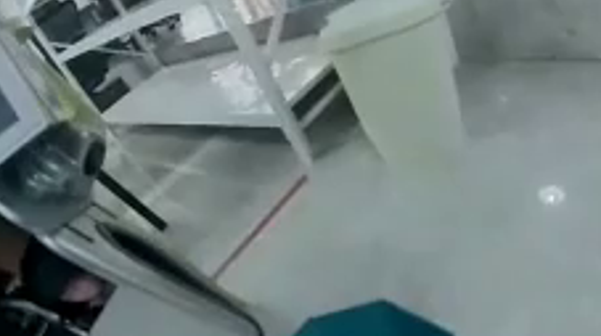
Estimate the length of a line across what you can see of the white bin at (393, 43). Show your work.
Physical size ≈ 27.3 cm
Edge pixels: (343, 83), (454, 74)
Size in pixels = √((454 − 343)² + (83 − 74)²) = 111 px
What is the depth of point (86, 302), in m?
0.140
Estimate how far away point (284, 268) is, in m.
0.987
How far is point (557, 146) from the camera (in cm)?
86.9
